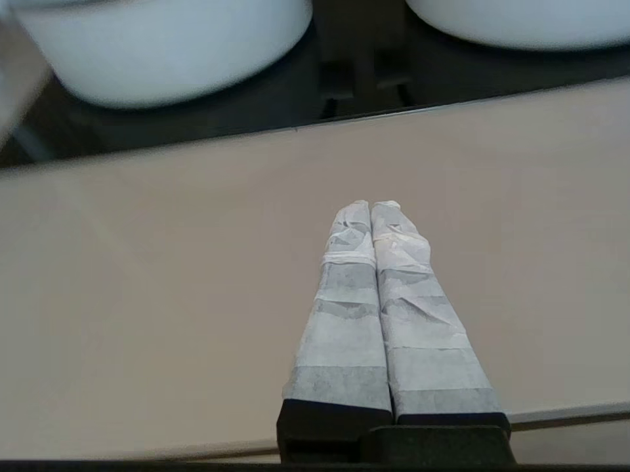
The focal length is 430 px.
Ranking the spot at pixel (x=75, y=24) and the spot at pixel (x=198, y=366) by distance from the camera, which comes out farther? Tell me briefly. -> Looks like the spot at pixel (x=75, y=24).
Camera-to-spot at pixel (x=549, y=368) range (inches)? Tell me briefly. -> The spot at pixel (x=549, y=368) sits about 8.6 inches away.
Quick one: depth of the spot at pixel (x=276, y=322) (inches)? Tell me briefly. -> About 10.5 inches from the camera.
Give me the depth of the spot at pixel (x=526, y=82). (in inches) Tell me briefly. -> Looks like 15.0 inches.
